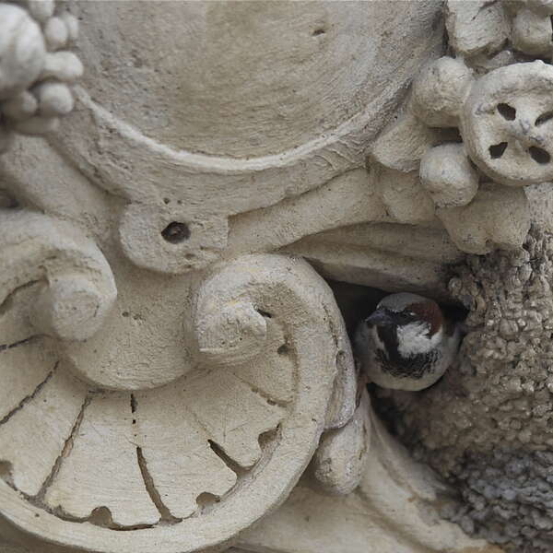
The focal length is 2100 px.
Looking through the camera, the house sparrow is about 116.0 centimeters away.
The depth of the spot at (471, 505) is 122.0 centimeters.
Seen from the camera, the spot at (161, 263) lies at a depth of 108.0 centimeters.
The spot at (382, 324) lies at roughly 116.1 centimeters from the camera.
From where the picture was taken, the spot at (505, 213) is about 109.4 centimeters away.
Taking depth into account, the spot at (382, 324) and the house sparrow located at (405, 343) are 1.6 centimeters apart.
